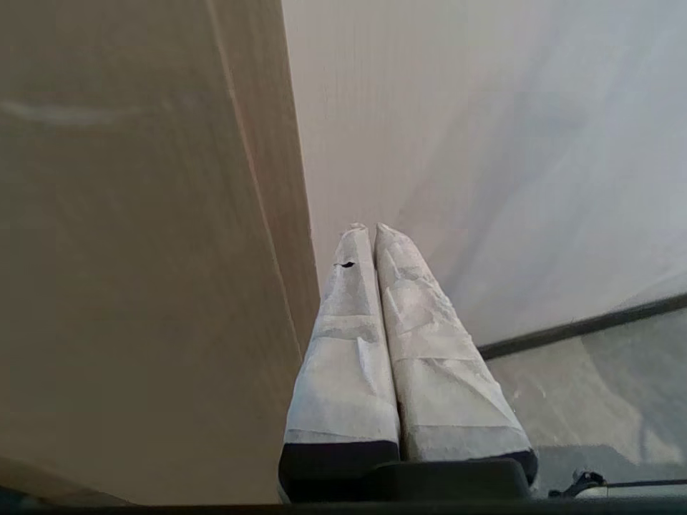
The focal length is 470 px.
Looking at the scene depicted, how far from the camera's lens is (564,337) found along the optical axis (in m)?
0.823

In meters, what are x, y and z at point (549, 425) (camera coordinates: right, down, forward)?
(0.323, 0.264, 0.737)

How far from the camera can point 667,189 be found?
1.731ft

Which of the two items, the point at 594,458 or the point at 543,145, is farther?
the point at 594,458

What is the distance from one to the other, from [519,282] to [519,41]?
0.369m

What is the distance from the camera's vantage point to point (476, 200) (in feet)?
1.478

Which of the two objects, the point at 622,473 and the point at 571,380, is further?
the point at 571,380

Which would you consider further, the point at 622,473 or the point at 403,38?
the point at 622,473

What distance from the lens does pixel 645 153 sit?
0.461m

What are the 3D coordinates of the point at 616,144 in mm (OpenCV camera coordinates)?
(250, -104, 436)

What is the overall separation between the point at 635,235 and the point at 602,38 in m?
0.348

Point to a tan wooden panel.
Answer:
(73, 250)

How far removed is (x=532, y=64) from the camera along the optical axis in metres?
0.338

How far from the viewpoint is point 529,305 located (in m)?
0.691

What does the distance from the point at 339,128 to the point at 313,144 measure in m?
0.023

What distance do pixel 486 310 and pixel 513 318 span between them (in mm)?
81

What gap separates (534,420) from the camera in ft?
2.439

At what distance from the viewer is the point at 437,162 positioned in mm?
392
